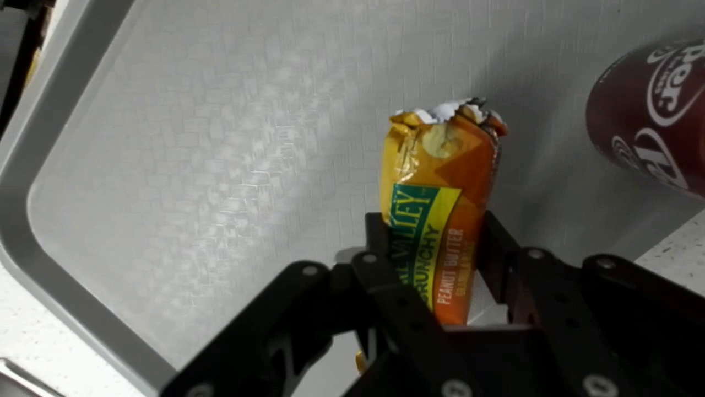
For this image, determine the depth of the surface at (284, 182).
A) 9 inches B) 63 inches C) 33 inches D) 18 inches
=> A
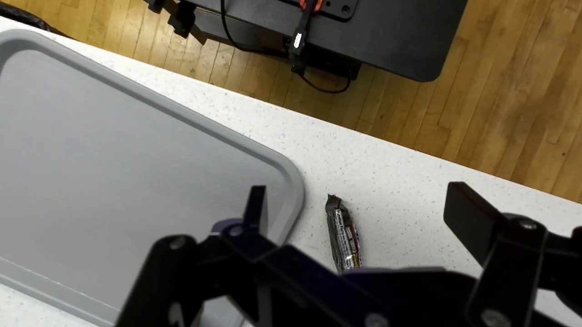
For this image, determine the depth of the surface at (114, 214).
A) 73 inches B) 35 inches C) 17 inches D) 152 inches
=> C
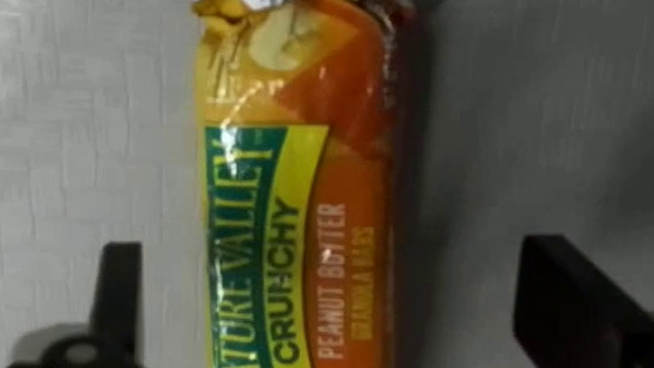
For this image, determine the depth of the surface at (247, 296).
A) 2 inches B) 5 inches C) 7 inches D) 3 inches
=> C
